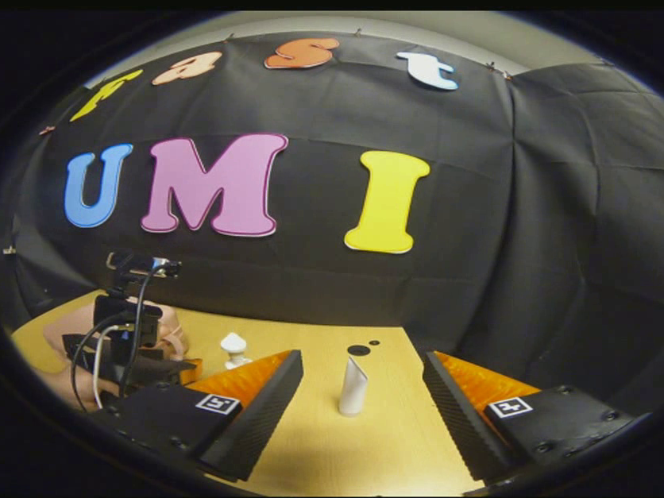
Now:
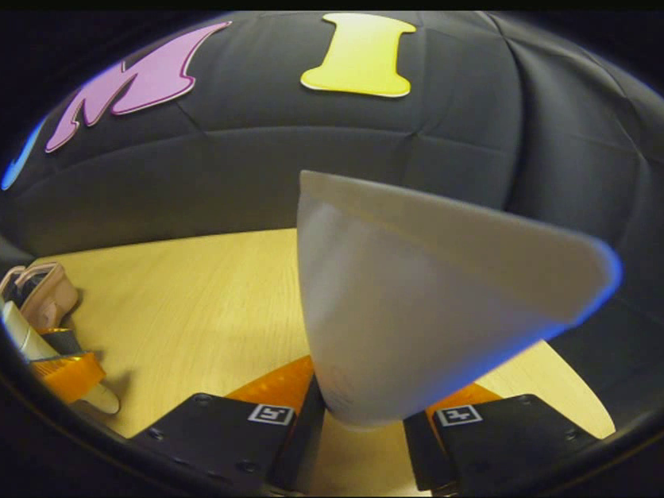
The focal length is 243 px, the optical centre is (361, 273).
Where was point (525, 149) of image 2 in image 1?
[499, 273]
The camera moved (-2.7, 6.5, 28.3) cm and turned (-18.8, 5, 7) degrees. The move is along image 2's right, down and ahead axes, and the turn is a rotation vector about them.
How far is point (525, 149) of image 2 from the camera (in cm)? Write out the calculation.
Match in image 1: (499, 273)
Lens distortion: too large to triangulate
Depth by eye ≈ 37.8 cm
